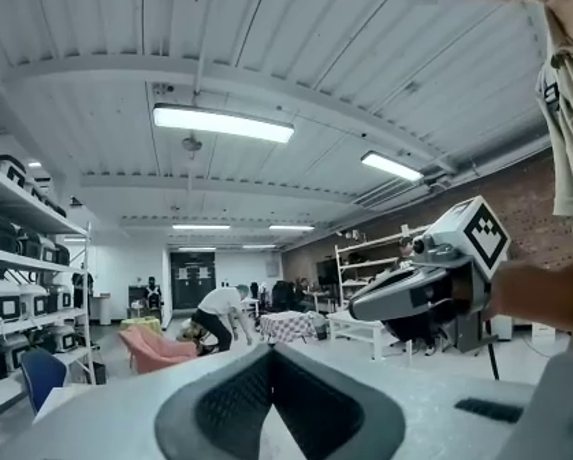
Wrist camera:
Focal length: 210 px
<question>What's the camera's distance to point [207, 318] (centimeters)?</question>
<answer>260.1 cm</answer>
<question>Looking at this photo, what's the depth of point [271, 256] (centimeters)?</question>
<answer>600.2 cm</answer>
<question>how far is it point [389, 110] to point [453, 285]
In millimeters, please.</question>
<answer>2558 mm</answer>
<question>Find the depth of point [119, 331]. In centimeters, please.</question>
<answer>139.4 cm</answer>
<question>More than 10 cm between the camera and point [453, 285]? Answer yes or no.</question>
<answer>Yes</answer>
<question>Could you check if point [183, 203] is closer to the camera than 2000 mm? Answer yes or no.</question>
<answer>No</answer>
